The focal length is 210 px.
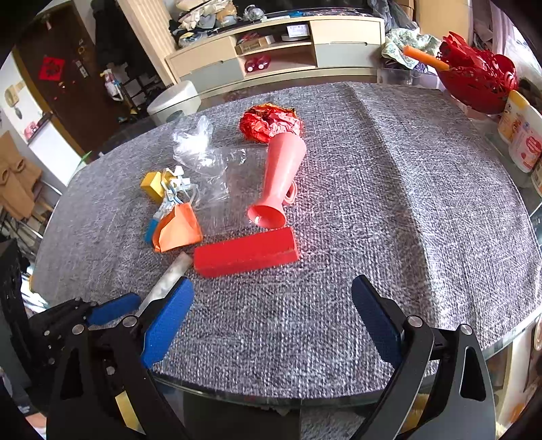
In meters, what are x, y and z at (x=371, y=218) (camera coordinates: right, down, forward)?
(0.083, -0.003, 0.159)

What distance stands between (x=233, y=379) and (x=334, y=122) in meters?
0.289

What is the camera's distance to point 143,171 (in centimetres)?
28.2

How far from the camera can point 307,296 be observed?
0.141m

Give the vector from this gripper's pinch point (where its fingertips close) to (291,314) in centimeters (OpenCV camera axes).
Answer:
(1.3, 2.8, 0.7)

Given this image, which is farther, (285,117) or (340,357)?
(285,117)

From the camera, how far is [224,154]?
24.3 cm

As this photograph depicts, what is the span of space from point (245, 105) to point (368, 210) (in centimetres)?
26.1

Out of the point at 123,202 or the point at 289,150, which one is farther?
the point at 123,202

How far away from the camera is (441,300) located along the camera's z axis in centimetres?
10.7

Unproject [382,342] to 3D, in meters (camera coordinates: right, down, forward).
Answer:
(0.047, 0.051, 0.069)

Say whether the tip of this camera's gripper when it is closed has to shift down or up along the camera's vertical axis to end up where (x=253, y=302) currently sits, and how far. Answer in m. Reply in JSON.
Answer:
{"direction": "down", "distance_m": 0.023}

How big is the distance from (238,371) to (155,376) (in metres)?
0.085

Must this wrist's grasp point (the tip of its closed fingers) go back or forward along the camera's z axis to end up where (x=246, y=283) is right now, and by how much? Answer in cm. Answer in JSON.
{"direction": "forward", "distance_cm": 2.7}

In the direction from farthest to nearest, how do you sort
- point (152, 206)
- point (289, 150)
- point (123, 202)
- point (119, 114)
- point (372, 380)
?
point (119, 114) → point (123, 202) → point (152, 206) → point (289, 150) → point (372, 380)

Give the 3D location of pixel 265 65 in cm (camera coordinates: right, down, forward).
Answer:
(-3.6, -112.2, 118.0)

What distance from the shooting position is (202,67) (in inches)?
43.35

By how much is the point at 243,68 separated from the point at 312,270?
153.9 cm

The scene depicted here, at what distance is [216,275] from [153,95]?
7.102 feet

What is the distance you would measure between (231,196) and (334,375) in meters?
0.180

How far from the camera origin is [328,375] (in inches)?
4.21

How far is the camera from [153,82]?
141.8 centimetres

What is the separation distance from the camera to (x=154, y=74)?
1.278 meters

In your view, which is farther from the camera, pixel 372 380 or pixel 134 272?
pixel 134 272

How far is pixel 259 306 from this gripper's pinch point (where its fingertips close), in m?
0.031

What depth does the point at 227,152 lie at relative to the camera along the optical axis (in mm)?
244

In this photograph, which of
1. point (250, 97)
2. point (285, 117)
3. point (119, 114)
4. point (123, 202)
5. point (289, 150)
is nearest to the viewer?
point (289, 150)
